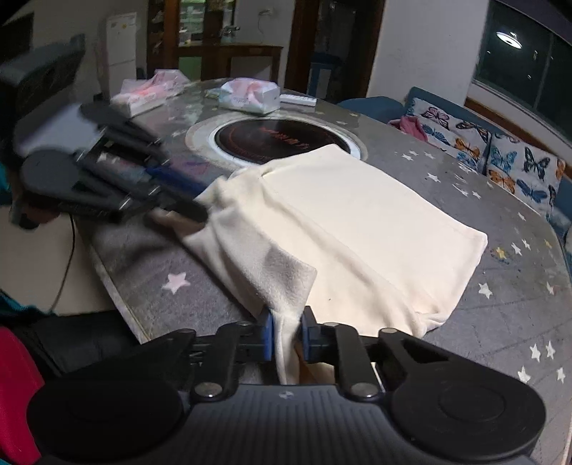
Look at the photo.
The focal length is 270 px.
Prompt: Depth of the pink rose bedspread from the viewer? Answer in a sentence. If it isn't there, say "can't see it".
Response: can't see it

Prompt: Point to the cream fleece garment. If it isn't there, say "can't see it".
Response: (358, 222)

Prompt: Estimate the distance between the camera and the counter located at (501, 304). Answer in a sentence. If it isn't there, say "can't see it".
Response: That's 8.6 inches.

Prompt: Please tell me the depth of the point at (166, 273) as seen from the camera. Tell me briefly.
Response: Looks like 8.1 inches.

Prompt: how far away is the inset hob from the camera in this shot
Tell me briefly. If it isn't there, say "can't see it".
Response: About 17.1 inches.

